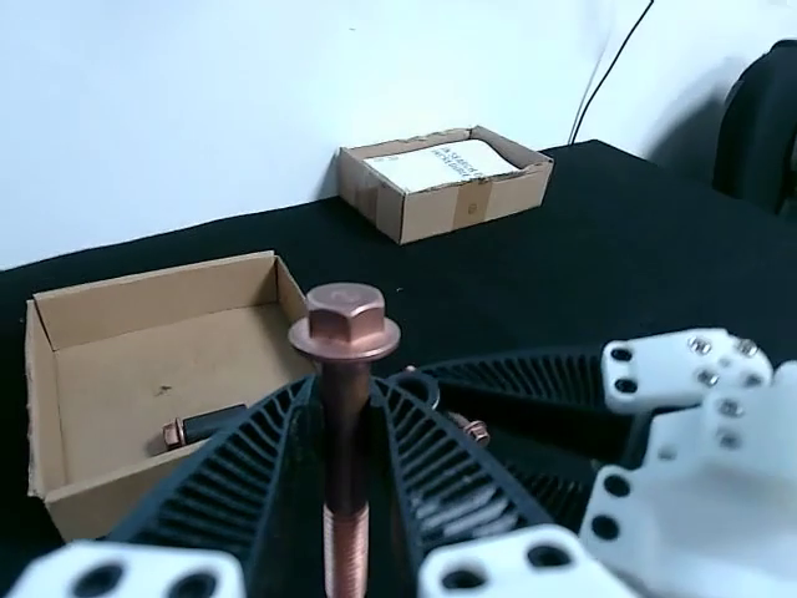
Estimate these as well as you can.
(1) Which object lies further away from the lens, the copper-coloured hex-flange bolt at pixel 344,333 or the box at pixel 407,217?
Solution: box
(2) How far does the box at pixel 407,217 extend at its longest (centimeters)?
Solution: 23.6
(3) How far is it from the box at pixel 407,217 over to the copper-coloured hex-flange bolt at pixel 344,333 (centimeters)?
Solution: 44.5
